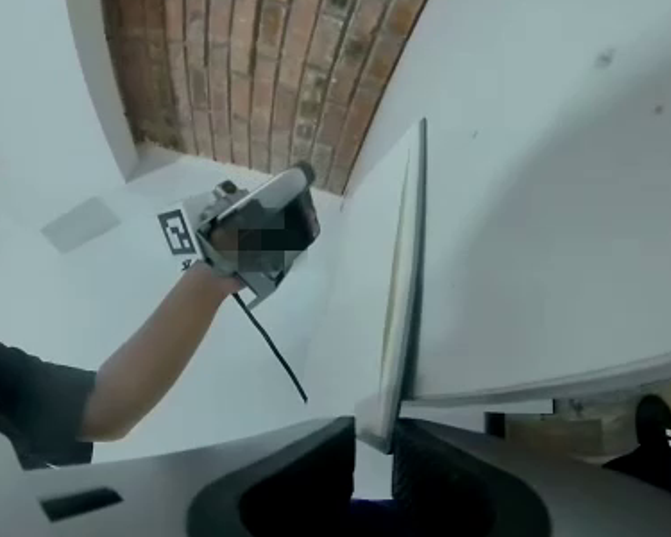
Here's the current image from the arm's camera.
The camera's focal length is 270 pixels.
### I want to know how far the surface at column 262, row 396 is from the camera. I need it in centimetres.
67.5

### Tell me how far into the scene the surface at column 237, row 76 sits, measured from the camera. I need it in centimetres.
57.2

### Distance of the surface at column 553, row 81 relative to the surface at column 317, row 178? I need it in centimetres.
78.9

